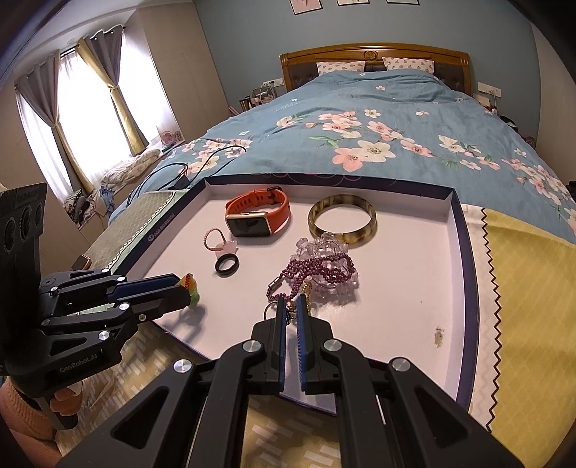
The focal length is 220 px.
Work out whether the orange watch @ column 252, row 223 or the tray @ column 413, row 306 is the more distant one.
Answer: orange watch
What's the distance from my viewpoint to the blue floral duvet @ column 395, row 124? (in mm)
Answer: 586
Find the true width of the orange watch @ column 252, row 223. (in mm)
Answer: 61
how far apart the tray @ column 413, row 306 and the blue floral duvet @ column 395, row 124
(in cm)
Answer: 69.6
